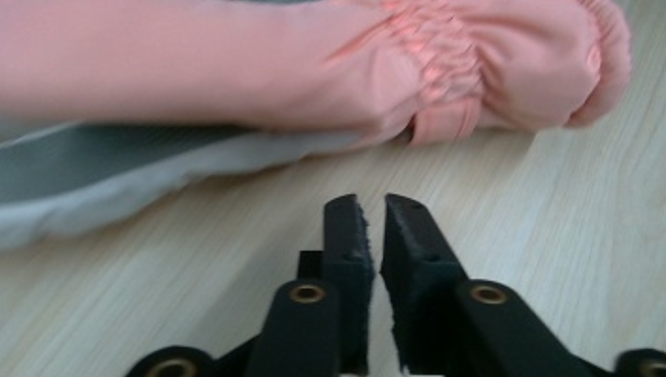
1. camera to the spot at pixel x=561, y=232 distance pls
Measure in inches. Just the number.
5.4
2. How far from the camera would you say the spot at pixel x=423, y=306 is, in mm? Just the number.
75
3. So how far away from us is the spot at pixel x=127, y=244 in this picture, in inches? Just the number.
4.8
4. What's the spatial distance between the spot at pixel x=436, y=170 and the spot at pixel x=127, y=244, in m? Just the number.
0.102
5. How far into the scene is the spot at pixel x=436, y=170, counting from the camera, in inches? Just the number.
5.6
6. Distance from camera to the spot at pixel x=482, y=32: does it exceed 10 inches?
No
